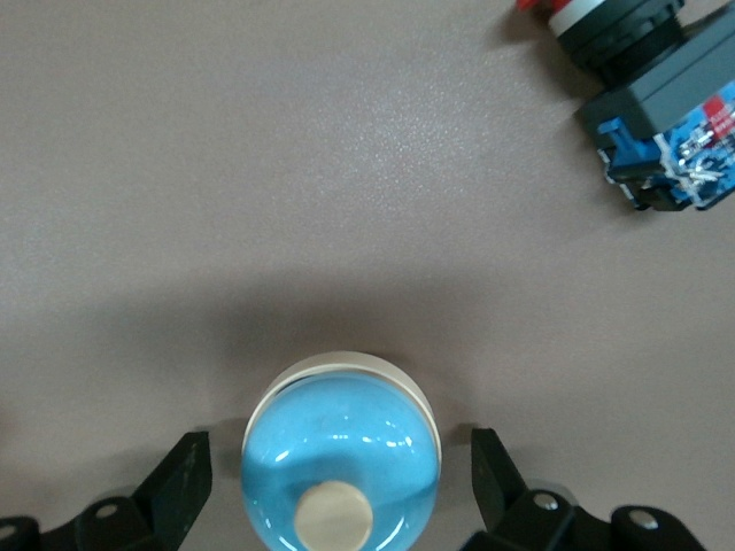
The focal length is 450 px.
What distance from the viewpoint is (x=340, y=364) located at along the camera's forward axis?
0.453ft

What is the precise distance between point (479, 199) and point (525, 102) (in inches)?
1.30

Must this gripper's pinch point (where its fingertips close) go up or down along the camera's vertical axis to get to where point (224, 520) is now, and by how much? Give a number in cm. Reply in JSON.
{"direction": "down", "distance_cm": 2.5}

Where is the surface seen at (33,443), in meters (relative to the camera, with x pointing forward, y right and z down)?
(0.150, -0.114, 0.057)

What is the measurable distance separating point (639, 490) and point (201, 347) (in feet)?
0.522

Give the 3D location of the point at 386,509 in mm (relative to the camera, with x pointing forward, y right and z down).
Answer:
(116, 4, 61)

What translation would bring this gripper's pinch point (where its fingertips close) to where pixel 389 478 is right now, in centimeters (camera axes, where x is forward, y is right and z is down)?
(-4.7, 1.6, -0.7)

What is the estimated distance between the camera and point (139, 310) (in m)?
0.145

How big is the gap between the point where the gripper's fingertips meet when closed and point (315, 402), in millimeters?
48

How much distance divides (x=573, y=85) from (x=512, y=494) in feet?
0.399

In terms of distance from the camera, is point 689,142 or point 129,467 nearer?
point 689,142

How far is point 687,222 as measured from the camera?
14.3 centimetres

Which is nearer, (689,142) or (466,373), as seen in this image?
(689,142)

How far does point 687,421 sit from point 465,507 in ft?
0.269

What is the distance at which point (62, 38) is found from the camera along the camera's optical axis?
135 millimetres

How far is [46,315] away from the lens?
145 mm

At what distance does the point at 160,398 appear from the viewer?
0.149m

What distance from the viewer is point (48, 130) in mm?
138

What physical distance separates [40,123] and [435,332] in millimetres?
142

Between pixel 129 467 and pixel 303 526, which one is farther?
pixel 129 467

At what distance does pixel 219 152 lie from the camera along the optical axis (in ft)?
0.458

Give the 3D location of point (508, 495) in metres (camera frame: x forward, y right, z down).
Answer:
(0.114, 0.036, 0.056)

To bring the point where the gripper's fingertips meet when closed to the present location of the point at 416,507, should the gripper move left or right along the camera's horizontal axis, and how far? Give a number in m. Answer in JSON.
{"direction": "right", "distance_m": 0.023}

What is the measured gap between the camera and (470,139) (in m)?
0.140

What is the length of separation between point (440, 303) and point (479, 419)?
1.67 inches
